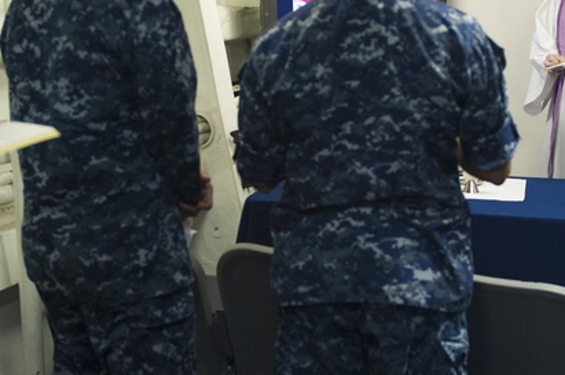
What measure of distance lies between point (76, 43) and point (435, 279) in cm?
91

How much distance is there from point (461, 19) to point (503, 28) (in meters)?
2.82

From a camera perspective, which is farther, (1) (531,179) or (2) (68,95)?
(1) (531,179)

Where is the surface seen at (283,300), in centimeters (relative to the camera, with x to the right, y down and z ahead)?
(0, 25, 184)

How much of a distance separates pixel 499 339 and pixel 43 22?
1268 millimetres

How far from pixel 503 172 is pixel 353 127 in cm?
39

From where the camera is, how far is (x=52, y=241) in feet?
6.19

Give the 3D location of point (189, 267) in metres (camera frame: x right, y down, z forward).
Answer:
(-0.22, 0.19, 1.97)

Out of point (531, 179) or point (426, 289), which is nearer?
point (426, 289)

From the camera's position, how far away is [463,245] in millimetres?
1776

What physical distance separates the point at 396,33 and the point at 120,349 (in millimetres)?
949

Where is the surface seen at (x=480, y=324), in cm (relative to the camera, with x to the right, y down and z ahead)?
(47, 32, 197)

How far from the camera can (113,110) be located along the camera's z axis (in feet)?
5.94

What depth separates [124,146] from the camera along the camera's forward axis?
6.05 ft

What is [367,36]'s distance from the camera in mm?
1672

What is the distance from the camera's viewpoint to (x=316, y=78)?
171 cm

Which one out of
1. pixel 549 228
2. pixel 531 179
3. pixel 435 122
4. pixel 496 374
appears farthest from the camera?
pixel 531 179

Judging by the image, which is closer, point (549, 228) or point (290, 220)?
point (290, 220)

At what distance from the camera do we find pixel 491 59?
1.75 metres

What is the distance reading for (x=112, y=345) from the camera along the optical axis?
194cm

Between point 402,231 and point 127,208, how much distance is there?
2.00 feet

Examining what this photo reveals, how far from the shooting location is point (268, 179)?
1.95m

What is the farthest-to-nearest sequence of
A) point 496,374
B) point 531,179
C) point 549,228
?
point 531,179, point 549,228, point 496,374
